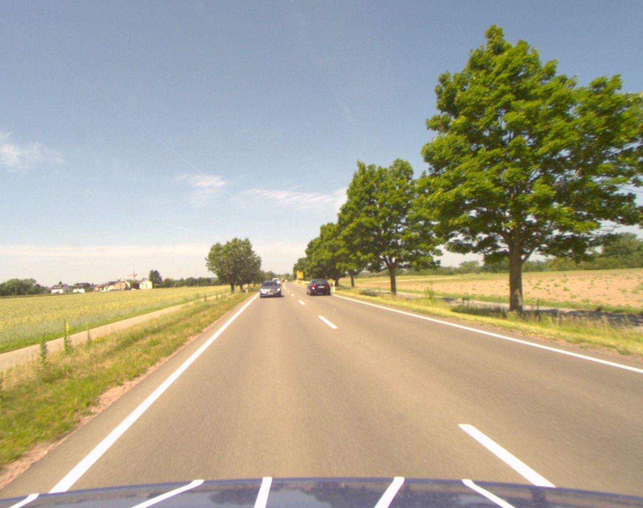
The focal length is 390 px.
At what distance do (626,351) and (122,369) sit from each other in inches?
399

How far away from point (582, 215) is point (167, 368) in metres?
13.9

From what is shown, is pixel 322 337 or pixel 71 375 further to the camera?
pixel 322 337

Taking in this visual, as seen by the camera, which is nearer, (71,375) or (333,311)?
(71,375)

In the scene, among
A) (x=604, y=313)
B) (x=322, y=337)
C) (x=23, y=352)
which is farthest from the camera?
(x=604, y=313)

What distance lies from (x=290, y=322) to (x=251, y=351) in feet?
19.2

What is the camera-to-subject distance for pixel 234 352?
28.8 ft

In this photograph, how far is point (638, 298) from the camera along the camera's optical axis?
92.1ft

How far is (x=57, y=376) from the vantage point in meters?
6.47

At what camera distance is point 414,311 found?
59.6 ft

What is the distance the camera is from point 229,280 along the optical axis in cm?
5210

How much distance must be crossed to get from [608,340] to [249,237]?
4726 centimetres

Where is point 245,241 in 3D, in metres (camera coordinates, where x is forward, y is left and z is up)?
(52.55, 10.82, 1.59)

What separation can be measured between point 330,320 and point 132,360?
829 cm

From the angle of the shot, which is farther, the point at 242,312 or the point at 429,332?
the point at 242,312

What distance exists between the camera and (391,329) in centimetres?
1230

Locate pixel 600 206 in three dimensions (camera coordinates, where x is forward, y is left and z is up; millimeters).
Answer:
(15282, -9494, 1538)

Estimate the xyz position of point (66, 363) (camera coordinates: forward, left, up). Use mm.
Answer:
(7736, 5656, -2424)

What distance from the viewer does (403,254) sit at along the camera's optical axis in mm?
29089

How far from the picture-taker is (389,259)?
32045 millimetres

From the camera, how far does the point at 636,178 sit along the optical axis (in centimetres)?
1433

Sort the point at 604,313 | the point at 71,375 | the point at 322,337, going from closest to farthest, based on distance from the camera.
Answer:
the point at 71,375 → the point at 322,337 → the point at 604,313

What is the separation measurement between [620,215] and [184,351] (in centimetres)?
1504
